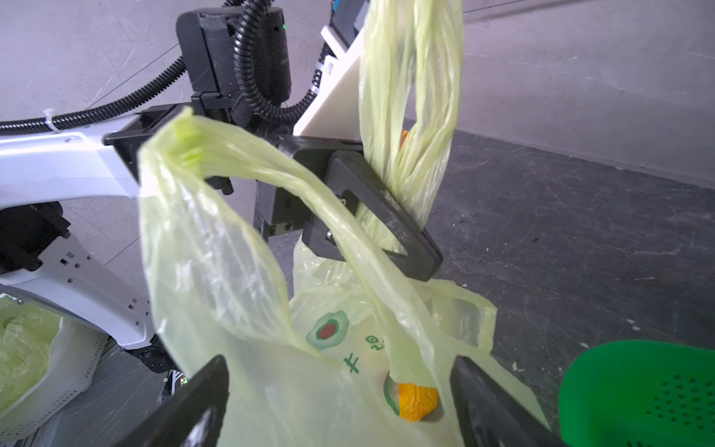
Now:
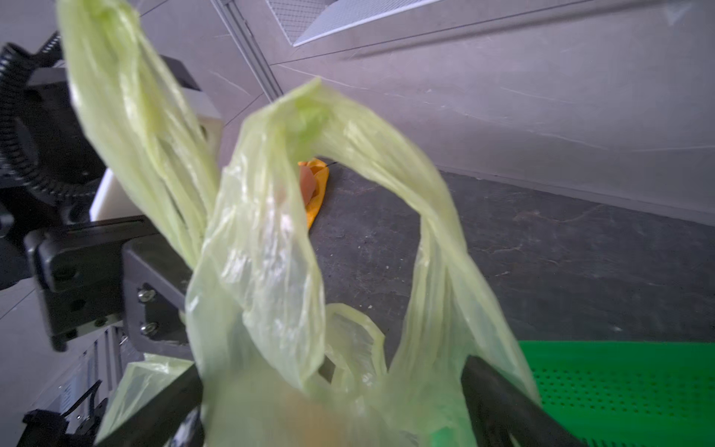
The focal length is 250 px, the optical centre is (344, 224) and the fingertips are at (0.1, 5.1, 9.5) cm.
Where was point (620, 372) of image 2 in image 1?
out of view
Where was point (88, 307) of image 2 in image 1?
[292, 208]
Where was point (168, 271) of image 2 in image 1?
[369, 181]
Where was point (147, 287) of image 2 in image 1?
[347, 194]
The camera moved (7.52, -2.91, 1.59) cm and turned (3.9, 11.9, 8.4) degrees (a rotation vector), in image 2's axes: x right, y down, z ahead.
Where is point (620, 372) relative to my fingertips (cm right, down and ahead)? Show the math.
Match in image 1: out of view, so can't triangulate
Depth ≈ 18.5 cm
Right of the camera ≈ 20.4 cm
Down from the camera ≈ 10.2 cm
From the fingertips = (right, down, depth) − fingertips = (20.4, 10.2, 18.5) − (0.1, 5.1, 9.5) = (20.3, 5.1, 9.0) cm
Between the fingers? no
